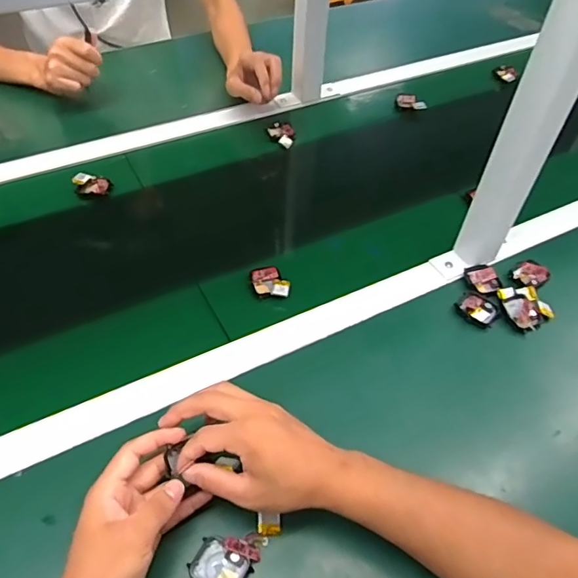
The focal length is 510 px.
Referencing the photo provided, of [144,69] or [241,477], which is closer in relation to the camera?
[241,477]

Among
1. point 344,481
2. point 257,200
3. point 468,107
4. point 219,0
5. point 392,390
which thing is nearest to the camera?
point 344,481

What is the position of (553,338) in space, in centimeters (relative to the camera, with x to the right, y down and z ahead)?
(29.5, 5.5, 56.9)

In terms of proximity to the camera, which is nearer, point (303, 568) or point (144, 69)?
point (303, 568)

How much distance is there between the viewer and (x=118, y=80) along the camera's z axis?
924mm

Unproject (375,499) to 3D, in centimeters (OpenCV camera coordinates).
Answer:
(6.6, 16.1, 39.0)

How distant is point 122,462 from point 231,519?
0.366 ft

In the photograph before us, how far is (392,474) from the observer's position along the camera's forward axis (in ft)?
1.32

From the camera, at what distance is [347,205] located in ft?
3.34

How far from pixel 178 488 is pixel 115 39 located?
0.95 meters

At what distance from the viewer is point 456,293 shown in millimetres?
600

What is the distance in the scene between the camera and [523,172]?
0.54 metres

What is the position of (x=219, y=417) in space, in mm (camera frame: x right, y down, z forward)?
(-57, 104, 415)

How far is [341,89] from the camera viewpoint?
0.89m

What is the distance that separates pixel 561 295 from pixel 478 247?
10.8 centimetres

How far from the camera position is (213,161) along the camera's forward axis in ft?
2.63

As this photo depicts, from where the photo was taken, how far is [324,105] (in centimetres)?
90.2

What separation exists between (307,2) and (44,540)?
748mm

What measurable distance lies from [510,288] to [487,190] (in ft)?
0.39

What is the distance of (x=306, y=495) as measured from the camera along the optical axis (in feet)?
1.28

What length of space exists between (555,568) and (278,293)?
0.36 meters

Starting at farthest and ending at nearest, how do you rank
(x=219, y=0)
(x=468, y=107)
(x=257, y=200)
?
(x=257, y=200)
(x=219, y=0)
(x=468, y=107)

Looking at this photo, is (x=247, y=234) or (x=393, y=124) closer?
(x=393, y=124)
